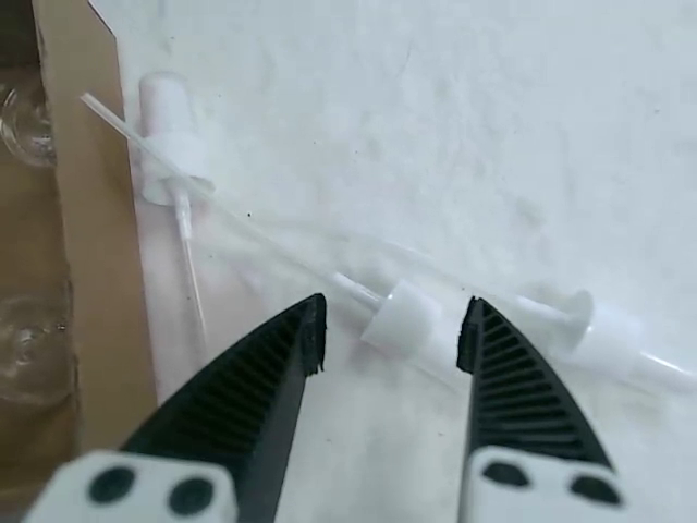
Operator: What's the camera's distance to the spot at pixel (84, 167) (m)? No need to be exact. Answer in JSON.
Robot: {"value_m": 0.14}
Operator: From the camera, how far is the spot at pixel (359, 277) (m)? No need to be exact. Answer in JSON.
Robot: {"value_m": 0.17}
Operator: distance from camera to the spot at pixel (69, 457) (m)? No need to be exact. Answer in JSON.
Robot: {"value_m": 0.16}
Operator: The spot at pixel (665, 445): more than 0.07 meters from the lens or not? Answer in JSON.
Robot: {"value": true}
